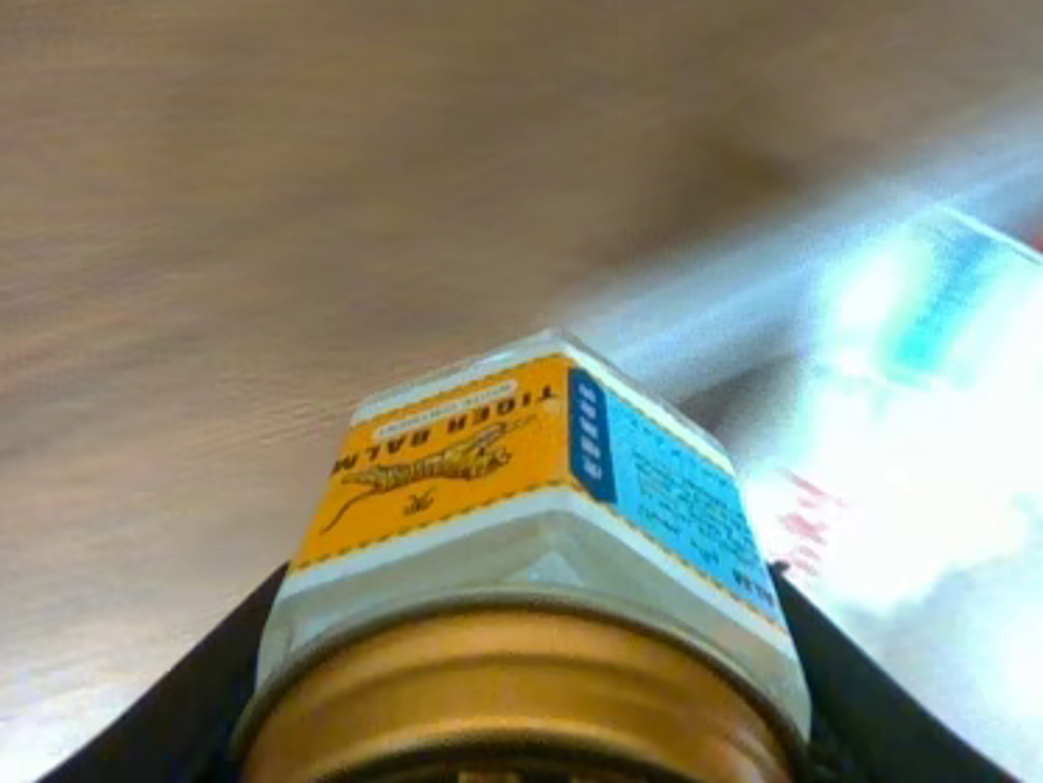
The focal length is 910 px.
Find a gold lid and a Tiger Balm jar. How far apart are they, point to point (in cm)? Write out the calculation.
Gold lid: pixel (493, 689), depth ≈ 6.2 cm
Tiger Balm jar: pixel (524, 625), depth ≈ 6.6 cm
Offset across the image ≈ 0.4 cm
Depth offset = 6.6 - 6.2 = 0.4 cm
Total distance = √(offset across the image² + depth offset²) = √(0.4² + 0.4²) = 0.6 cm
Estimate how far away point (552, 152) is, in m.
0.241
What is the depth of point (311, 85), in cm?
23.5
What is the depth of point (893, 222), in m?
0.250
